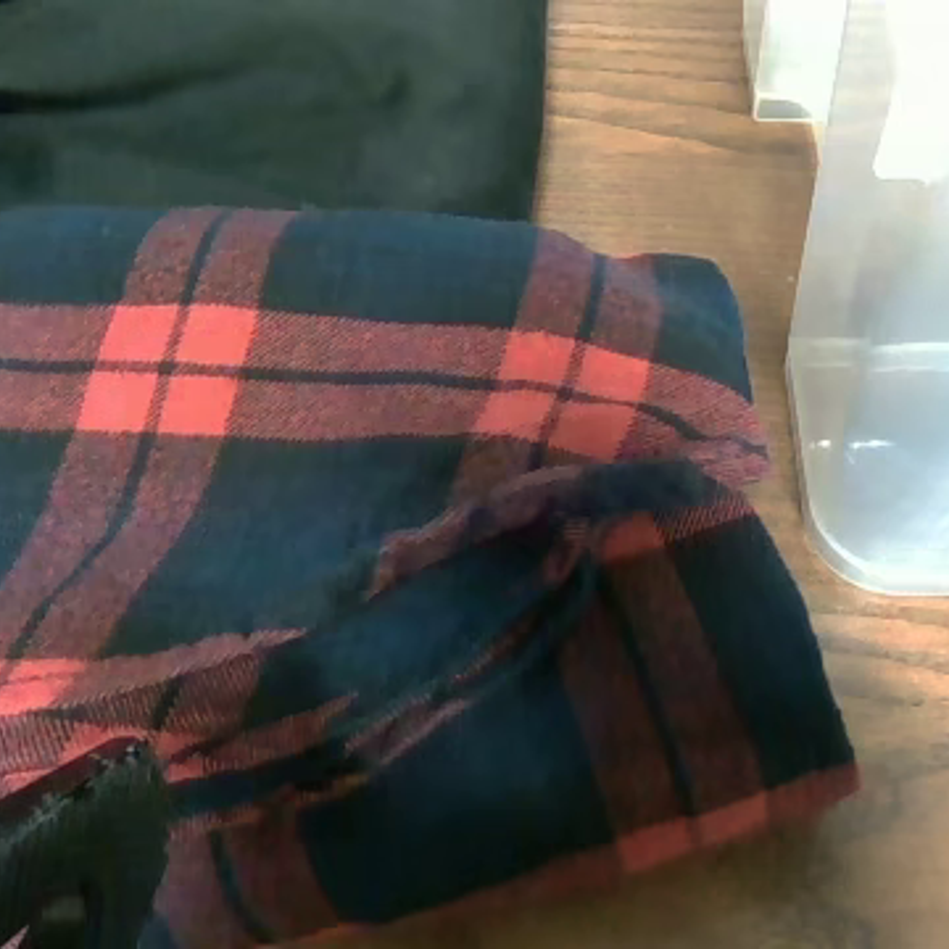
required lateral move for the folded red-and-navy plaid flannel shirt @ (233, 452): left
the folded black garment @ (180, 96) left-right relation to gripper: left
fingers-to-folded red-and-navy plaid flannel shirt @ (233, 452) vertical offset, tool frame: up: 3 millimeters
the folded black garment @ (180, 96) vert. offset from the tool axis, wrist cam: up: 63 millimeters
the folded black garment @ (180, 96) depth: 234 millimeters
